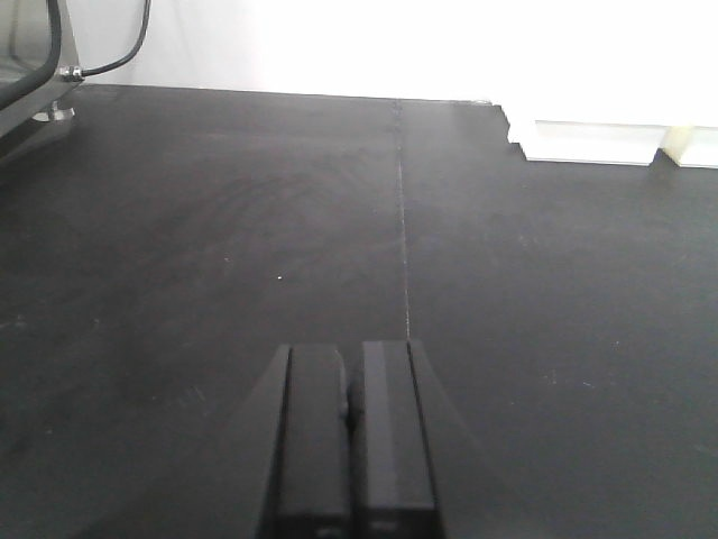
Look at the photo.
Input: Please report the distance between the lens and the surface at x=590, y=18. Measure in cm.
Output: 71.2 cm
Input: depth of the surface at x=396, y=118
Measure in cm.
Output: 71.0 cm
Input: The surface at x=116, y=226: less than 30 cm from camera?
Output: no
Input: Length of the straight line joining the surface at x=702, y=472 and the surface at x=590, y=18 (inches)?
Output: 23.9 in
